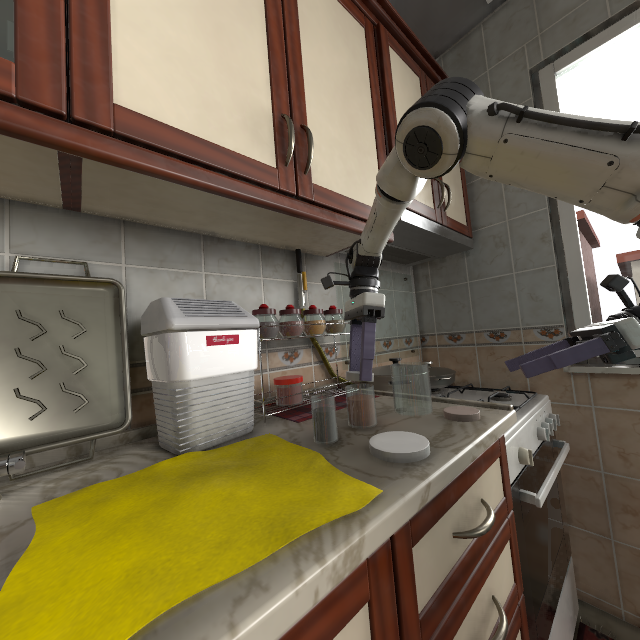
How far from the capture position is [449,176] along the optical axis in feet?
4.164

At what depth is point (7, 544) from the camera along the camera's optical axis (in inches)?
12.98

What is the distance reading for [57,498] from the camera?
0.426m

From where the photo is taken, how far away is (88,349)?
0.627 metres

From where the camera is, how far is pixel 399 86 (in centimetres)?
104.3

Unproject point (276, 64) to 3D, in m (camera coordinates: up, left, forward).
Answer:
(0.621, 0.106, 0.674)

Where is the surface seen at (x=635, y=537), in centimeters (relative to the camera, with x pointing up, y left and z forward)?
(-79.3, -115.0, 101.1)

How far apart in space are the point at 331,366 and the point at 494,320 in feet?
2.758

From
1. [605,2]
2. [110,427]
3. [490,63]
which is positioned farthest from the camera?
[490,63]

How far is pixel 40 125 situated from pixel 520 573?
4.175ft

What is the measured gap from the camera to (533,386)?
1.230 metres

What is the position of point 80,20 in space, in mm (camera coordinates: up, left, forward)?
(457, 366, 423)

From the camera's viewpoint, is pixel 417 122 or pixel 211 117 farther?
pixel 211 117

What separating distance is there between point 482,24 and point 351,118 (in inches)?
46.93

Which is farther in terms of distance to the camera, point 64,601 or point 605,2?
point 605,2

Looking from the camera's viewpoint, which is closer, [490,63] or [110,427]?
[110,427]

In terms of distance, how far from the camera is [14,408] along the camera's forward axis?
1.746ft

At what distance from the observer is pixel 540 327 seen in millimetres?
1208

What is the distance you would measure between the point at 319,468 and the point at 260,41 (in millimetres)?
933

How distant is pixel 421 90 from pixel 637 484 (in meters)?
1.724

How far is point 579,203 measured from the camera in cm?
28.4

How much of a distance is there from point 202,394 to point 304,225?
0.556 metres

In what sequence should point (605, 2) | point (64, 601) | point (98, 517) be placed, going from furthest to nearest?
point (605, 2)
point (98, 517)
point (64, 601)
